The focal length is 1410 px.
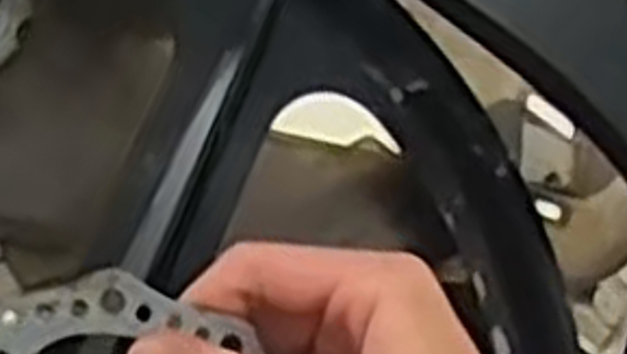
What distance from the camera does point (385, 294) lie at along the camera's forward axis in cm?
38.5

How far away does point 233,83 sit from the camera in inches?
17.74

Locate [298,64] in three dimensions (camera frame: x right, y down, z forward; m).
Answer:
(-0.005, -0.038, 0.470)

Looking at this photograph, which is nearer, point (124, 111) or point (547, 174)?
point (124, 111)

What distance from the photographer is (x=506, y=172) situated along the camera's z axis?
490 mm

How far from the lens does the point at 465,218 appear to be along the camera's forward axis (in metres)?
0.494

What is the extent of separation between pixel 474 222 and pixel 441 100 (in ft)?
0.150

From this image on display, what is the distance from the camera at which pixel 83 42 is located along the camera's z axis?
0.494 m

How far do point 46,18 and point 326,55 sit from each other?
99 millimetres

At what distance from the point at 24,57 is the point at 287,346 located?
146mm

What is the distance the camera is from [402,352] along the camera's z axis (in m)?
0.376

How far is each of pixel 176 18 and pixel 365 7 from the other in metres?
0.063

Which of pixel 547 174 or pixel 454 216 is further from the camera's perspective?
pixel 547 174

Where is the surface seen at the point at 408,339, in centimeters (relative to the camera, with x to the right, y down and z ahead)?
(2.6, 4.4, 37.8)

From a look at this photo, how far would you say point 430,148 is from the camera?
0.487 meters

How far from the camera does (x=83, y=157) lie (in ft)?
1.559

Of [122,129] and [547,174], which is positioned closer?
[122,129]

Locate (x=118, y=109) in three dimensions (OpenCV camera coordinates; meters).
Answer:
(-0.067, -0.023, 0.488)

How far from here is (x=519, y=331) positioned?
50.2cm

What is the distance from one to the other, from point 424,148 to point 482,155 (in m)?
0.021

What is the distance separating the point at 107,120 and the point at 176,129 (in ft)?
0.188
